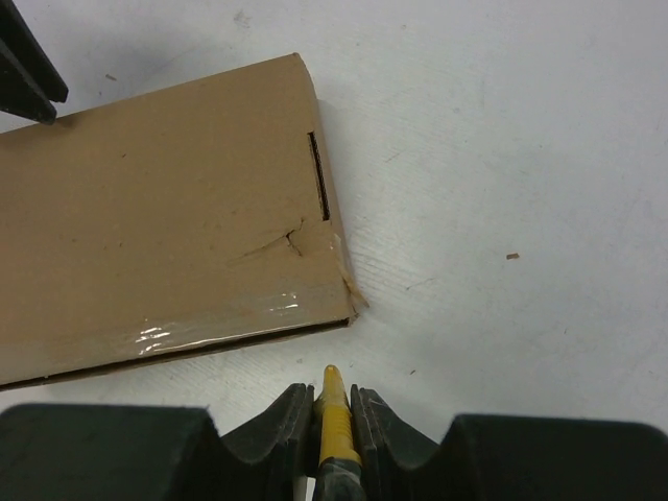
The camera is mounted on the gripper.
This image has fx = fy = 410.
[request] What is the distance between the camera and the box at <157, 209> in cm? Number only.
[reply] 26.0
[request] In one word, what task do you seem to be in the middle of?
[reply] Unboxing
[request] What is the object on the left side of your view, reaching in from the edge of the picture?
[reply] A brown cardboard box
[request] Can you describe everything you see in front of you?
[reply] A brown cardboard box with a small tear and some clear tape lies on a pale, slightly scuffed surface with a few specks of debris. Dark gripper parts line the bottom of the view, with a yellow-tipped object between them. Another dark, pointed object pokes in at the upper left.
[request] Please give distance of the box at <157, 209> from the spot at <334, 162>. (in cm) Number only.
[reply] 13.0
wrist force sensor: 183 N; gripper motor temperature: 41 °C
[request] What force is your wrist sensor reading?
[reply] 183 N
